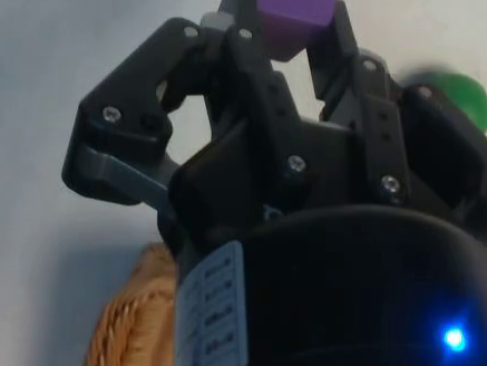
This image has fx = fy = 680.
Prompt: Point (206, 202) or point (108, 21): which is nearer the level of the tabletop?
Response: Point (108, 21)

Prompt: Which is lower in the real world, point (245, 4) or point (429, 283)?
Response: Point (245, 4)

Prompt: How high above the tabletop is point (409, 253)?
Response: 25.7 centimeters

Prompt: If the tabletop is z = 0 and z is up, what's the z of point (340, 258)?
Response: 25.8 centimeters

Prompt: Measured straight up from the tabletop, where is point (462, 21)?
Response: 0.0 centimeters

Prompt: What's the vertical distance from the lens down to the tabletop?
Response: 33.8 centimeters

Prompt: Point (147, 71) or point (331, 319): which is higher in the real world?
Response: Point (331, 319)

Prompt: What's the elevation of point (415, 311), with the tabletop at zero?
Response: 26.8 centimeters

